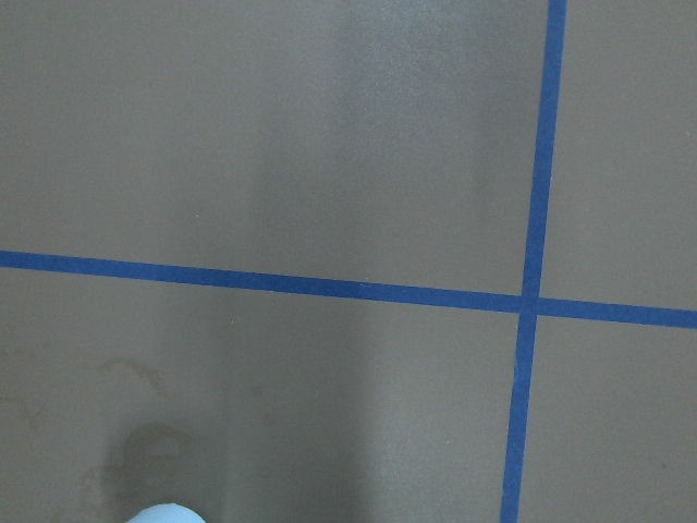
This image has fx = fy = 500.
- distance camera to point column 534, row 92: 28.4 cm
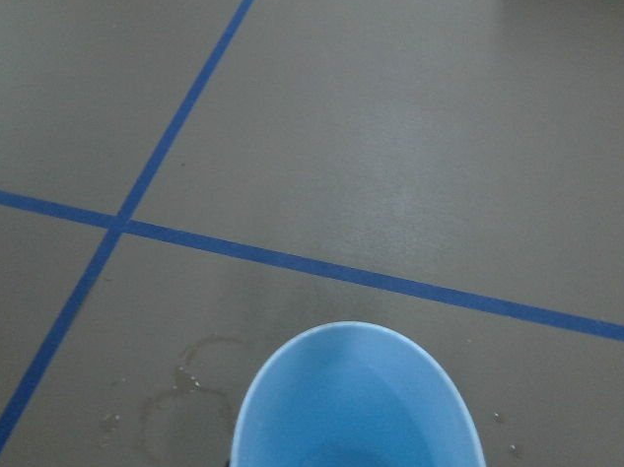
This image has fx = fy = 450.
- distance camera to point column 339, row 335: 13.9 cm
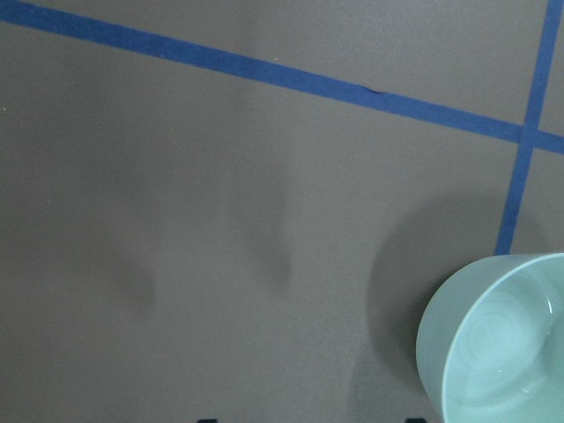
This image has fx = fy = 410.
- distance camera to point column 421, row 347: 21.5 cm
